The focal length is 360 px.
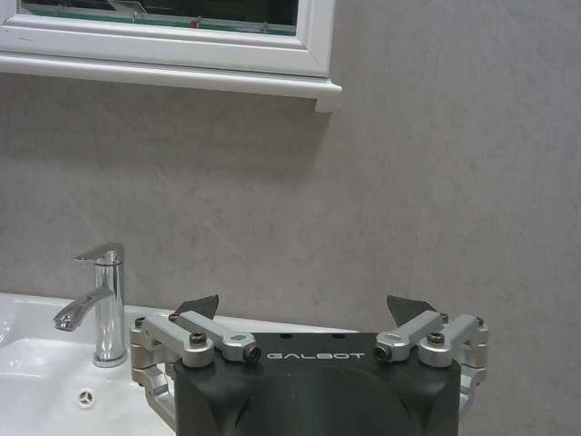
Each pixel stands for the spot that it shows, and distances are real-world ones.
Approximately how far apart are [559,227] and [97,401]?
0.78 m

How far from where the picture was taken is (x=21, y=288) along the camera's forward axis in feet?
2.09

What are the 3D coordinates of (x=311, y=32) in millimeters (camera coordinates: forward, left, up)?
(467, -34, 250)

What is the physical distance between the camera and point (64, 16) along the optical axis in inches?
19.48

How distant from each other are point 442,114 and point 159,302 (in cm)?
58.3

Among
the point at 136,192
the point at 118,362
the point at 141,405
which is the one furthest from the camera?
the point at 136,192

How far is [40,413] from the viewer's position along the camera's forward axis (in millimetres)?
510

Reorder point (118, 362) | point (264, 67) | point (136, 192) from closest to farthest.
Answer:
1. point (264, 67)
2. point (118, 362)
3. point (136, 192)

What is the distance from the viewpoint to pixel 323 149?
595 millimetres

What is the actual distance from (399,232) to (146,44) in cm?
48.0

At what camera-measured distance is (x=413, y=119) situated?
0.58 metres

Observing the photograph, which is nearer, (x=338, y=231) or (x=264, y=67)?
(x=264, y=67)

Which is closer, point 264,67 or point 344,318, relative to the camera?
point 264,67

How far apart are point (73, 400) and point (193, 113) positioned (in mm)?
476

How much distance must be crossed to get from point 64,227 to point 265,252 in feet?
1.18

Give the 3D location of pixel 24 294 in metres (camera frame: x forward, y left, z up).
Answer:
(0.637, 0.474, -0.134)

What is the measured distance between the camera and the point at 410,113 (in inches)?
23.01

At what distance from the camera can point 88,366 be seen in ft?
1.81

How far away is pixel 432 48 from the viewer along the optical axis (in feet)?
1.88

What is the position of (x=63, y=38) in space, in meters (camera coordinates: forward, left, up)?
(0.479, 0.304, 0.248)

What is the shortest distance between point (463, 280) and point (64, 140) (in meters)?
0.73

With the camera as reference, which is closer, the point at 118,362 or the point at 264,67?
the point at 264,67

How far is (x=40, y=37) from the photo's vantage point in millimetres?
479
